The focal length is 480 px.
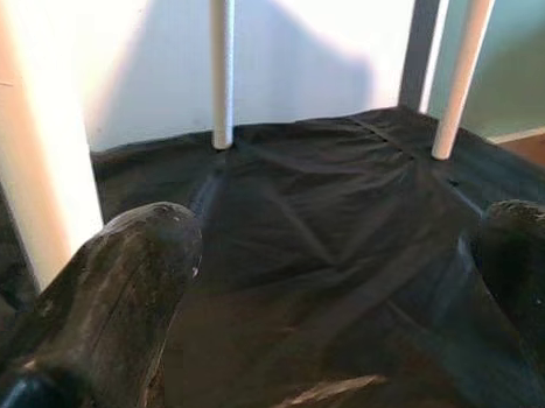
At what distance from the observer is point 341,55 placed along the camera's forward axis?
846 mm

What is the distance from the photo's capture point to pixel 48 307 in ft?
0.211

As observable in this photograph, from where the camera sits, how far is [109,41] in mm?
659

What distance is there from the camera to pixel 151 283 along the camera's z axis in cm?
7.6

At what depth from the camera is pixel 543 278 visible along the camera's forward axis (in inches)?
2.97

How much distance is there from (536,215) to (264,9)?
733 millimetres

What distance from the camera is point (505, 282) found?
0.284 feet

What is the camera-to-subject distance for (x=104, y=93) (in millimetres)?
677

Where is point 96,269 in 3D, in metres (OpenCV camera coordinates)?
(-0.025, 0.009, 0.069)

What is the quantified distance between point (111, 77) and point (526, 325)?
0.680 metres

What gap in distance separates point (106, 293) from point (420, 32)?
948 millimetres

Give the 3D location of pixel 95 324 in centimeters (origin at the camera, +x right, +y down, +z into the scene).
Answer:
(-2.3, 1.5, 6.2)

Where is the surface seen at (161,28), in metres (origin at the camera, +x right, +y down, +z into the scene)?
(-0.157, -0.250, 0.686)

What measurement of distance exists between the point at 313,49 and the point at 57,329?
0.810 metres

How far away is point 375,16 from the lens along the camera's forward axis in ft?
2.781

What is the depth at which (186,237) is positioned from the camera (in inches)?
3.60
